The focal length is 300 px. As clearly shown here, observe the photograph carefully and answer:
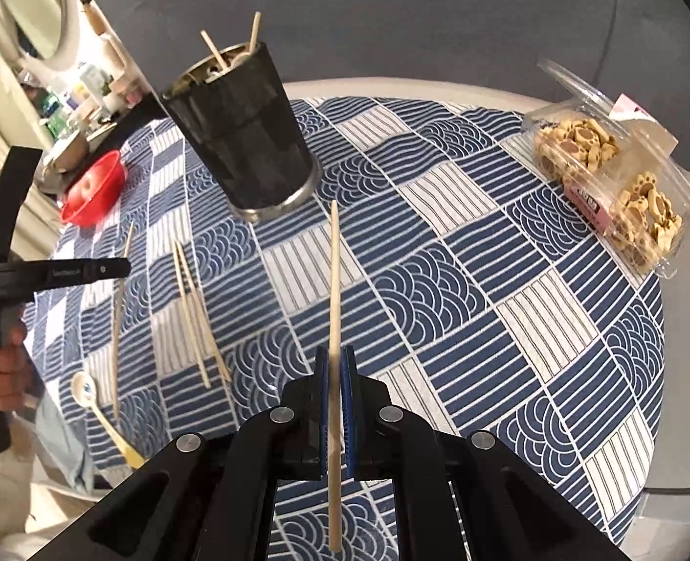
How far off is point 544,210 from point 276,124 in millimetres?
263

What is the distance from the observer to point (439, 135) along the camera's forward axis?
31.5 cm

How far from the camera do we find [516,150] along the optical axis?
0.283 meters

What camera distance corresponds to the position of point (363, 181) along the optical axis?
300 millimetres

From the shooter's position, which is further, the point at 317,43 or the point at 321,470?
the point at 317,43

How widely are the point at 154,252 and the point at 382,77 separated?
0.423 meters

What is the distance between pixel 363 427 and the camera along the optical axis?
0.235 ft

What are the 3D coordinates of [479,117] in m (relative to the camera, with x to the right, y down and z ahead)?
(0.177, -0.209, 0.320)

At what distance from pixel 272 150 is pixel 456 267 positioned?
0.623ft

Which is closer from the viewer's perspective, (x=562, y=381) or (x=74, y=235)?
(x=562, y=381)

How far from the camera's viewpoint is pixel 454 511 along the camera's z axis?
0.041 metres

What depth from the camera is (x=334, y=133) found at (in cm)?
35.7

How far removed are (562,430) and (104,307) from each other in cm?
50.7

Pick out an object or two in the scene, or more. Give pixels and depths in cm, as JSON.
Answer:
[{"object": "cup", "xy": [246, 127], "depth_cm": 21.5}, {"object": "small spoon", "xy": [85, 390], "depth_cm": 24.7}, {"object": "blue patterned tablecloth", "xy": [451, 298], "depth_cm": 22.6}]

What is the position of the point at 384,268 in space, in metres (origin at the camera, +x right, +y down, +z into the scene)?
(0.033, -0.010, 0.250)

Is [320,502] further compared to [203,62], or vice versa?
[203,62]

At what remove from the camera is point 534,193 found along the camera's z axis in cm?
25.3

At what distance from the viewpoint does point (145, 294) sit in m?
0.297
